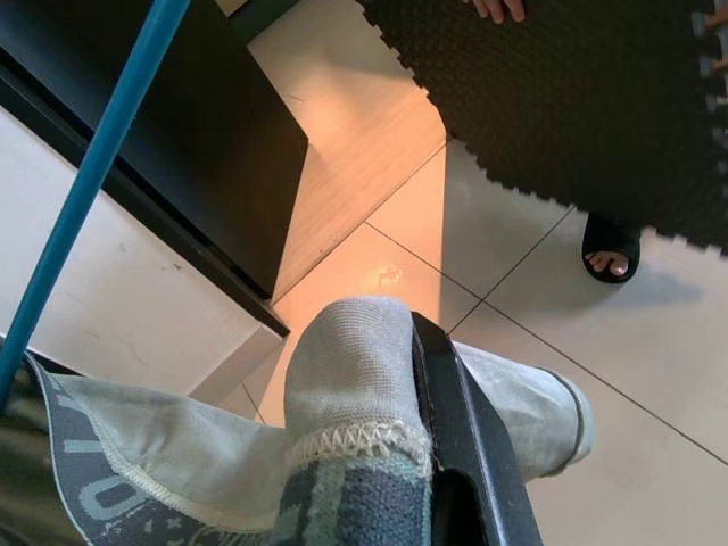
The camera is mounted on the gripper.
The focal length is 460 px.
Question: Tell me how far it is between point column 170, row 249 and point column 364, row 371.
[A] 0.98m
[B] 1.44m
Answer: A

Question: Say the depth of point column 444, row 256.
[A] 1.10m
[B] 0.52m
[C] 2.34m
Answer: A

Question: Find the real distance, not the image one, between point column 257, row 309 and point column 358, row 422.
[A] 1.08m
[B] 3.54m
[C] 1.95m
Answer: A

Question: distance camera point column 358, row 422
[A] 0.07m
[B] 0.10m
Answer: A

Question: Would you say point column 170, row 249 lies more than 0.6m from where the camera is?
[A] No
[B] Yes
Answer: B

Question: Is the separation between point column 280, row 345 and the camera under 3m?
[A] No
[B] Yes
Answer: B

Question: Farther one, point column 388, row 470 or point column 257, row 309?
[A] point column 388, row 470
[B] point column 257, row 309
Answer: B

